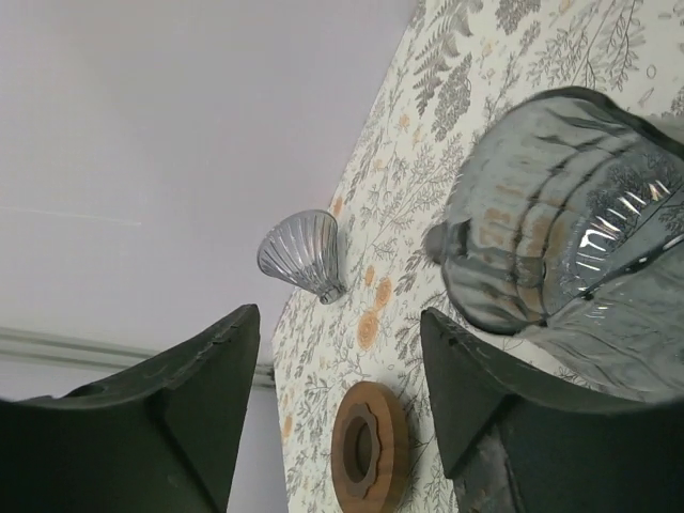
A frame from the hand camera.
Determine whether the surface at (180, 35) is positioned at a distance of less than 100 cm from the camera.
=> yes
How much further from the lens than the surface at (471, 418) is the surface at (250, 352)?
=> around 4.6 cm
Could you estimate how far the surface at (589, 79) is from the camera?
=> around 23.1 cm
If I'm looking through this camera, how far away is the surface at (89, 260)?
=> around 56.1 cm
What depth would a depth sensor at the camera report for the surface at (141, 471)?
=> around 6.4 cm
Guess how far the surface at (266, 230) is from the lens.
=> around 59.6 cm
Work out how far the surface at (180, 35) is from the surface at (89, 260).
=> around 31.7 cm
